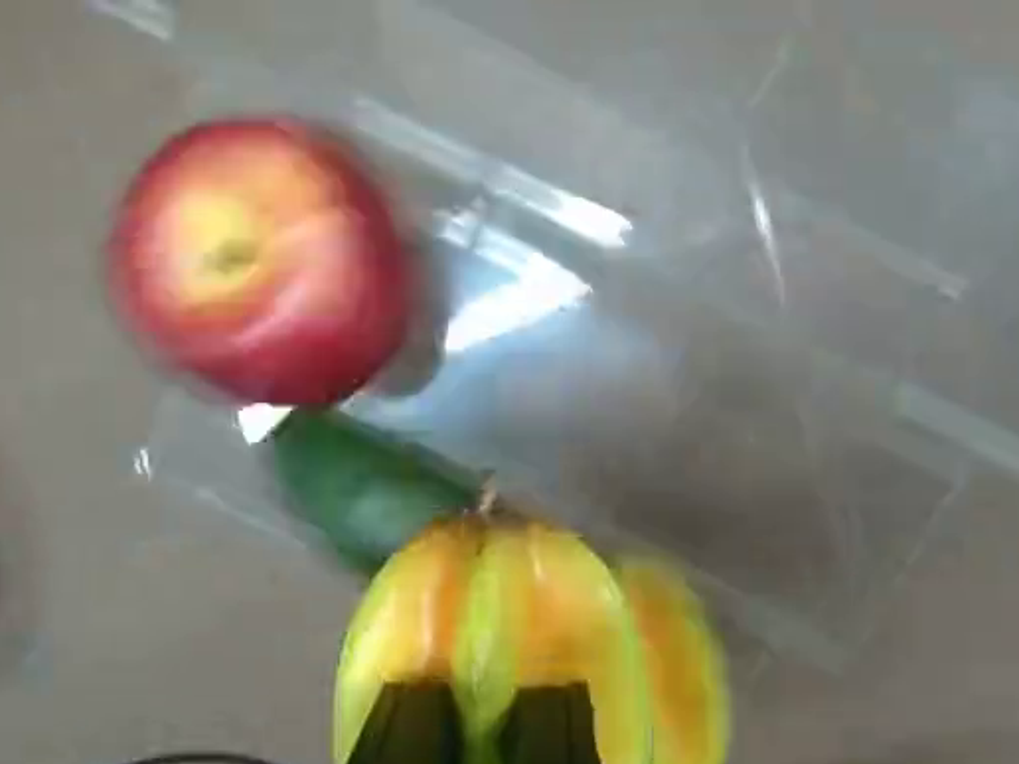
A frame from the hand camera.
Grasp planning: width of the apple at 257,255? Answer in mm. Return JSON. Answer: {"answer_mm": 75}
